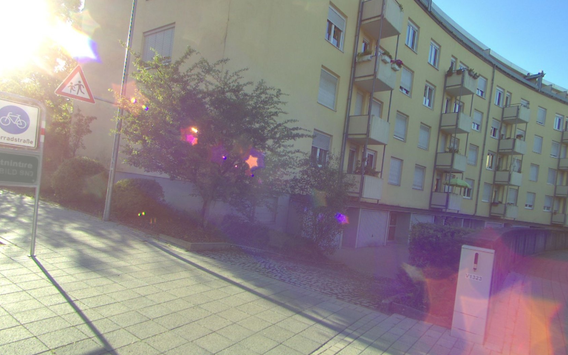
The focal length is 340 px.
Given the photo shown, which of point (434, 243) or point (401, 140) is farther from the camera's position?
point (401, 140)

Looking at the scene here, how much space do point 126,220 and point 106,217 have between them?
0.49 metres

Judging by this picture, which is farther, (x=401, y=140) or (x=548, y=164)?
(x=548, y=164)

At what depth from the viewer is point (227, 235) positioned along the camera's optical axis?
8.73m

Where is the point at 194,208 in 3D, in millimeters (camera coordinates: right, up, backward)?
(-2954, -1000, -10966)

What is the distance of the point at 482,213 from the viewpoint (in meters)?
29.5

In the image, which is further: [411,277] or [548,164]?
[548,164]

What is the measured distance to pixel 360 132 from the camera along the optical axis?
54.0 feet

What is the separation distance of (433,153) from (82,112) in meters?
22.1

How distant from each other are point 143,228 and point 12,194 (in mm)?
7330

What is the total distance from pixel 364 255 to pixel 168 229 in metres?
10.0

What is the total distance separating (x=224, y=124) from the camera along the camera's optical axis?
7580 millimetres

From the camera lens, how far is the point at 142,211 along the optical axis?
8850 millimetres

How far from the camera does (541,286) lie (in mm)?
6911

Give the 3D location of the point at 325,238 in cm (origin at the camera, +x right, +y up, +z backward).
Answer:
(146, -207, -1167)

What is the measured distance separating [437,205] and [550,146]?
20.2 meters

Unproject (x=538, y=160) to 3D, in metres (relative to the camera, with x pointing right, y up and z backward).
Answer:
(25.51, 1.60, -34.01)

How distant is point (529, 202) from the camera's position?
3388 centimetres

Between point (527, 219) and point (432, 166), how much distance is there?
56.4ft

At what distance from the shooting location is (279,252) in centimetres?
963

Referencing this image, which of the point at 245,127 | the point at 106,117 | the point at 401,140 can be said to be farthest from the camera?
the point at 401,140

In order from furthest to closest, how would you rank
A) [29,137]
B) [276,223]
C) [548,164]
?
[548,164]
[276,223]
[29,137]

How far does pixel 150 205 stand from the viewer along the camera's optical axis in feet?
29.1
